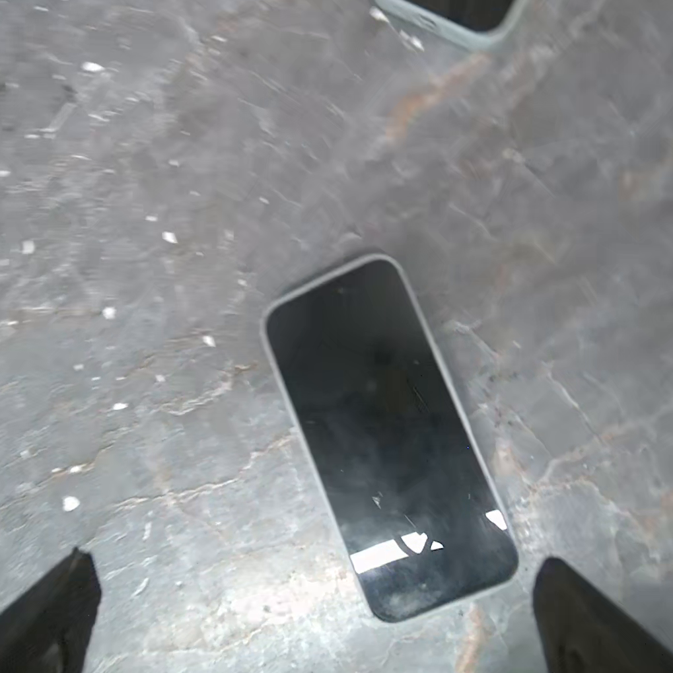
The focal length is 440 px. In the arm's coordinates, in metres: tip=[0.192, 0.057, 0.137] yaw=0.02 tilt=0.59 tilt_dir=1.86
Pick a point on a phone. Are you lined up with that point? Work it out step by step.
Phone: pixel (376, 409)
Spot straight below the gripper: (355, 463)
Gap right in the image ~ 0.010 m
Gap up in the image ~ 0.024 m
Image right, in the arm's axes = (cos(yaw), sin(yaw)) = (cos(0.02), sin(0.02)) = (1.000, 0.020)
Image up, in the arm's axes = (-sin(yaw), cos(yaw)) = (-0.020, 1.000)
Move = gap right * image right + gap up * image up = 0.010 * (1.000, 0.020) + 0.024 * (-0.020, 1.000) = (0.010, 0.024) m
Goal = tip + move = (0.192, 0.057) + (0.010, 0.024) = (0.202, 0.081) m
Length of the move = sqrt(0.010**2 + 0.024**2) = 0.026 m
Lined up (within 0.02 m)? 0.026 >= 0.02, so no
